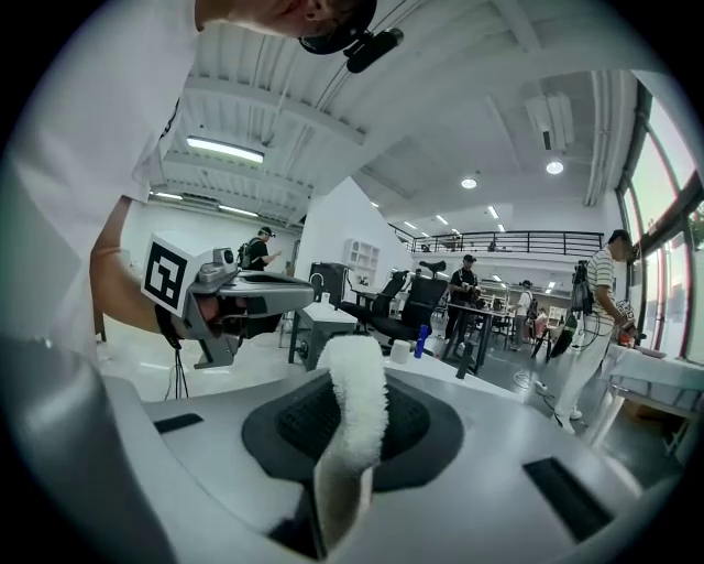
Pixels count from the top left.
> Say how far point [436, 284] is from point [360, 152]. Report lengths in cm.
The vector from point [436, 284] to point [360, 152] has a length of 197.8 cm.
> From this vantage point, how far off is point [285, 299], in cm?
Seen from the camera, point [285, 299] lies at a depth of 15.4 cm.
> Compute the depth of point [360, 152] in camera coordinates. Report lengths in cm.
Seen from the camera, point [360, 152] lies at a depth of 188.2 cm.
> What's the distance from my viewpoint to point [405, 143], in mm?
The range from the camera to point [405, 143] is 4512 mm.
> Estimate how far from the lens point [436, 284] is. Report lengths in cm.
The depth of point [436, 284] is 187.8 cm.
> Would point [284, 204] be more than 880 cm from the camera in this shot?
no
